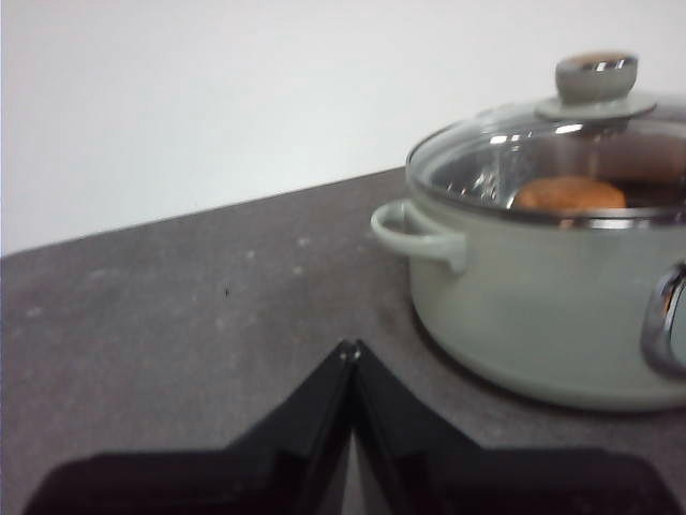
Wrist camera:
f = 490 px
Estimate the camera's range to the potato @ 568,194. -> About 33.4 cm.
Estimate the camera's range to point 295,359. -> About 39.4 cm.
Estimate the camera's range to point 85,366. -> About 43.1 cm.
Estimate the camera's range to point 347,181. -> About 78.3 cm.
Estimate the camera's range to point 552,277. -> About 24.8 cm.
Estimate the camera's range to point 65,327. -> About 49.8 cm.
